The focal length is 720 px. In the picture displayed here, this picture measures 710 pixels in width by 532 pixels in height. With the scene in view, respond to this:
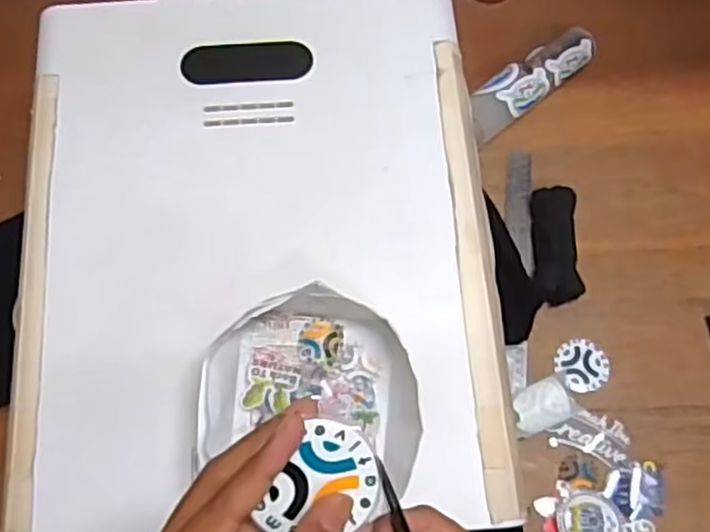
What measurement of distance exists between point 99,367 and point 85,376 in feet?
0.043

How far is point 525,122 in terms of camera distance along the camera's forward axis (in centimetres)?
85.2

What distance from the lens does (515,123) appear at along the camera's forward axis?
2.769 feet

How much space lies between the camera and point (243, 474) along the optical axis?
299 millimetres

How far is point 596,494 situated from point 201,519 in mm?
523

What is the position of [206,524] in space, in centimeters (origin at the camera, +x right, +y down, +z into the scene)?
(-6.1, 10.7, 29.4)

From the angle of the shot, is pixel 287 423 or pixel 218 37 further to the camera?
pixel 218 37

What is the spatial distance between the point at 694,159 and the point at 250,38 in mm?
533

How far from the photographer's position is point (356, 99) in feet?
2.167

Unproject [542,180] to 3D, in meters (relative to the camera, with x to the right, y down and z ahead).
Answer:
(0.213, -0.097, 0.829)

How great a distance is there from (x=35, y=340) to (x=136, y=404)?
10.4 cm

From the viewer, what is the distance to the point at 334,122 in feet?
2.137

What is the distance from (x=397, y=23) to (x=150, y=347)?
37.9 centimetres

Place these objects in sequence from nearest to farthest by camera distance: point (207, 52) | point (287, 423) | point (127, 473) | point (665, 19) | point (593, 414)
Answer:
point (287, 423) < point (127, 473) < point (207, 52) < point (593, 414) < point (665, 19)

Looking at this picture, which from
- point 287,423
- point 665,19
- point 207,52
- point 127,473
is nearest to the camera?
point 287,423

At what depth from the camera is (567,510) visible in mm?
703

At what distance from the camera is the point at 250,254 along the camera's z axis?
0.604 m

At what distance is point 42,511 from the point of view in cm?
52.9

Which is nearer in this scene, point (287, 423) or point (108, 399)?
point (287, 423)

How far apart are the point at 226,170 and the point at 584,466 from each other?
0.453 metres

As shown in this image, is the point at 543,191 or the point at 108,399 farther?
the point at 543,191

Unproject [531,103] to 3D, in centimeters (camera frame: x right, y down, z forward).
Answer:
(20.0, -18.6, 82.8)

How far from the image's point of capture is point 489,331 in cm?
60.1
